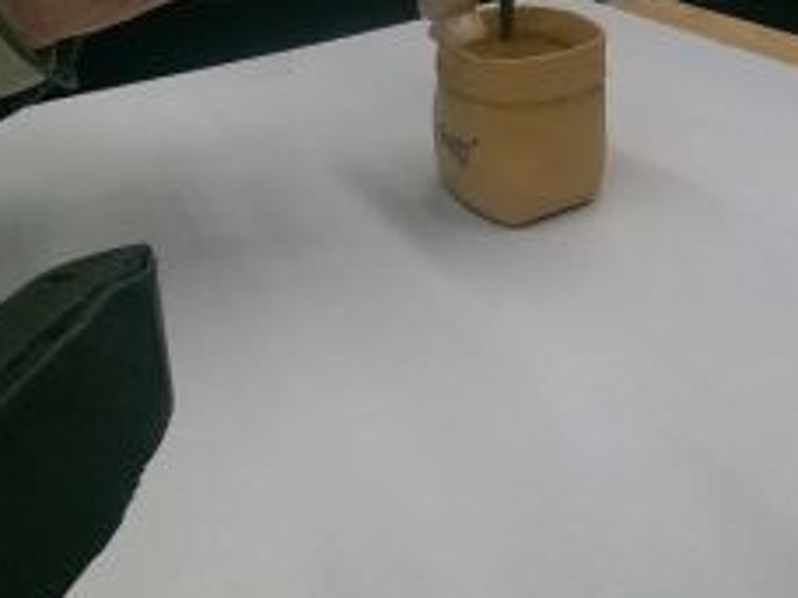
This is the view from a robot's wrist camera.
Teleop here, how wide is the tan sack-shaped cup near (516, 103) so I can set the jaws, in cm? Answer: Around 7.2 cm.
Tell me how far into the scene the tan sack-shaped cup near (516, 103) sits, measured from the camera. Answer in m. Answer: Around 0.304 m.
